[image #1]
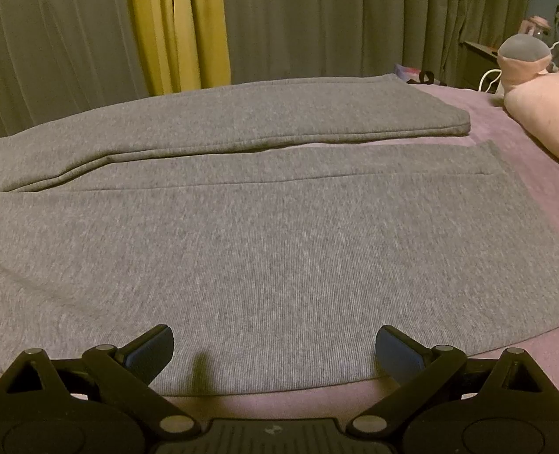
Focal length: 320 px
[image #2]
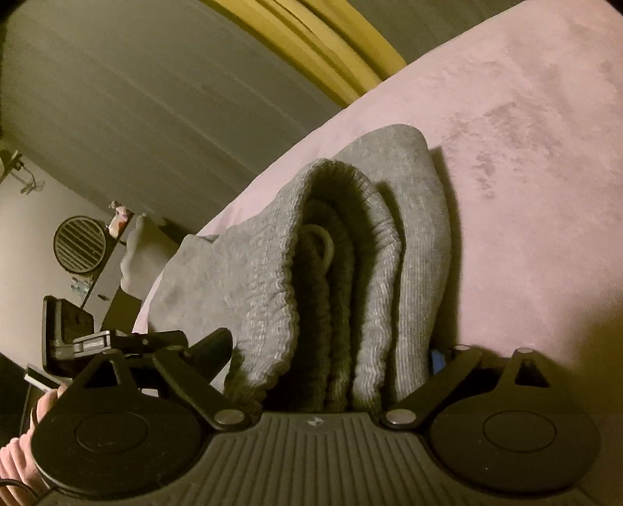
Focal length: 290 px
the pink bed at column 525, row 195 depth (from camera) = 12 cm
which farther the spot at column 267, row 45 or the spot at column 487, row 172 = The spot at column 267, row 45
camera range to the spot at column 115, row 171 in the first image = 32 cm
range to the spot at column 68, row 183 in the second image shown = 150 cm
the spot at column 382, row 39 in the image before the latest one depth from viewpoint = 106 cm
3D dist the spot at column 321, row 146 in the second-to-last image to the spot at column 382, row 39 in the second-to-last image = 102 cm
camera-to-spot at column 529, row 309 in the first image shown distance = 19 cm
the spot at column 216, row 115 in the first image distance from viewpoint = 39 cm
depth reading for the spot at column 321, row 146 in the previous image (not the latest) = 35 cm
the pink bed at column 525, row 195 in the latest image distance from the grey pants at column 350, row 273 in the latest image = 11 cm
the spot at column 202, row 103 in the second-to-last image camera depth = 42 cm
